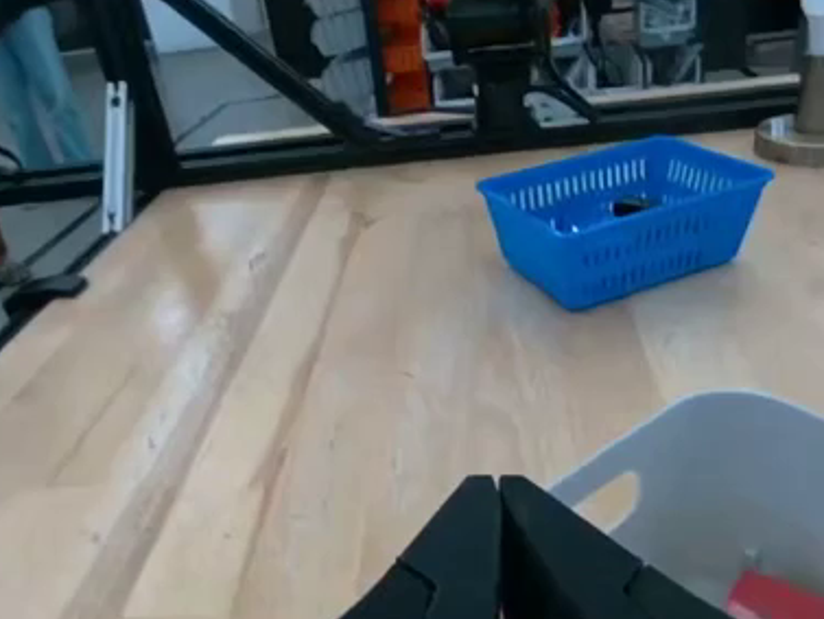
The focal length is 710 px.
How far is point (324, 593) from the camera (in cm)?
27.6
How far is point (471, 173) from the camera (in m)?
0.657
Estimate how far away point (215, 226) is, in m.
0.626
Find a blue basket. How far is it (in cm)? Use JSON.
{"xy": [589, 254], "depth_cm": 40.1}
